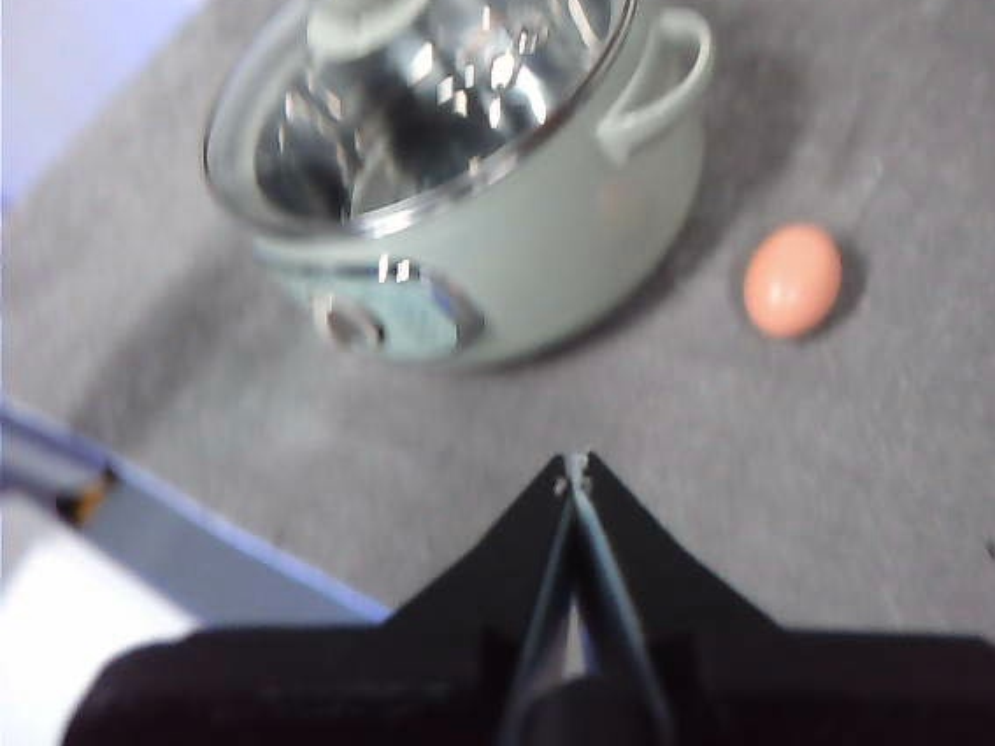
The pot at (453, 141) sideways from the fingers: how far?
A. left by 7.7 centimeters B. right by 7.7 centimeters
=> A
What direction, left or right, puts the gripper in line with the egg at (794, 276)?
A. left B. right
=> B
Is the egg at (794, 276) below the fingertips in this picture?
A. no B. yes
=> A
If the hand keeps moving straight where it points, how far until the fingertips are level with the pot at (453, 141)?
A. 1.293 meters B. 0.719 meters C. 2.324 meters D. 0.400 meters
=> D
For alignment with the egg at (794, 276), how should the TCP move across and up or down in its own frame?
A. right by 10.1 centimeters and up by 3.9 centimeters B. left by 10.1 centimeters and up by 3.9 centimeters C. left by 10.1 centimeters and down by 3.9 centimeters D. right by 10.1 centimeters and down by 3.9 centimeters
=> D
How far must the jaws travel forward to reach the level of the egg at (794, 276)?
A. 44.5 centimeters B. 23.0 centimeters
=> B
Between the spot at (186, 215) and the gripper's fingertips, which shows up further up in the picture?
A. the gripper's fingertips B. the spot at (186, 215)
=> B
